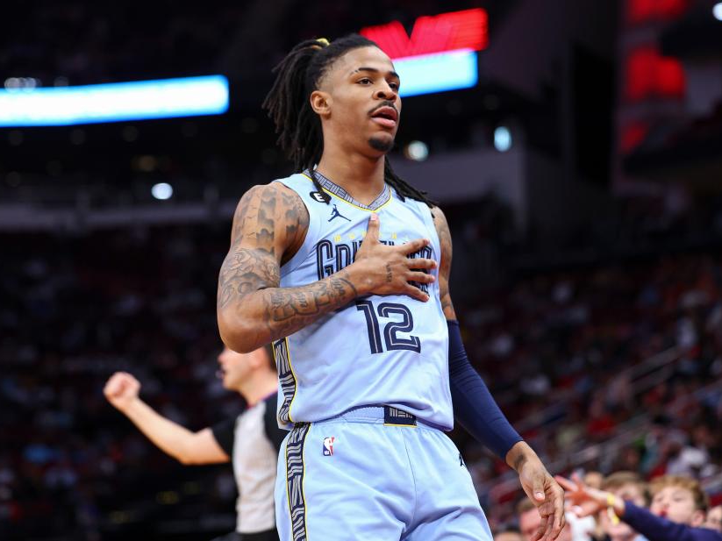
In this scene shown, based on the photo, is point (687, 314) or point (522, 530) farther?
point (687, 314)

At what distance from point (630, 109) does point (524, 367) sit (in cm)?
1040

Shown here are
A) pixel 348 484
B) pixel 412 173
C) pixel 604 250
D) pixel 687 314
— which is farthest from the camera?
pixel 412 173

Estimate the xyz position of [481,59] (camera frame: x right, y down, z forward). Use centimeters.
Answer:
(254, -447, 2444)

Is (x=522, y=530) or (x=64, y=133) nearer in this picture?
(x=522, y=530)

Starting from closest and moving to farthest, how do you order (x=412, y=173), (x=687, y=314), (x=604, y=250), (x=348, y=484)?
1. (x=348, y=484)
2. (x=687, y=314)
3. (x=604, y=250)
4. (x=412, y=173)

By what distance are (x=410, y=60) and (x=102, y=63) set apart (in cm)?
801

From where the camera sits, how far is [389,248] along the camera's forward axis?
3096 mm

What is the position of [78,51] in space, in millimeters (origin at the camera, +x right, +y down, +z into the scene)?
(-6975, -5415, 28492)

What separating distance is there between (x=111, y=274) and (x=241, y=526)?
68.7 ft

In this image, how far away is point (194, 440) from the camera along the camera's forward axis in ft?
18.4

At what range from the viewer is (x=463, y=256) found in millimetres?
24059

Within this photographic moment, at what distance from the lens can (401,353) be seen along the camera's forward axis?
3063 millimetres

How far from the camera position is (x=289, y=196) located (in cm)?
317

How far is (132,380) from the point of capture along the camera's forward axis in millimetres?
5357

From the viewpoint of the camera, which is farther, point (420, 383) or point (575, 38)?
point (575, 38)

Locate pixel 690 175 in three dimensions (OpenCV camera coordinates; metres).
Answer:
(6.67, -1.92, 23.40)

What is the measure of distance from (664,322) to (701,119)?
6.52 meters

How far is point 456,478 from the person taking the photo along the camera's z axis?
10.1 feet

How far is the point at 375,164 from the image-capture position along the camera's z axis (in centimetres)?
333

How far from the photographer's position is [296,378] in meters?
3.13

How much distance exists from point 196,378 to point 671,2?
1327cm

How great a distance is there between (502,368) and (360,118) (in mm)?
15958
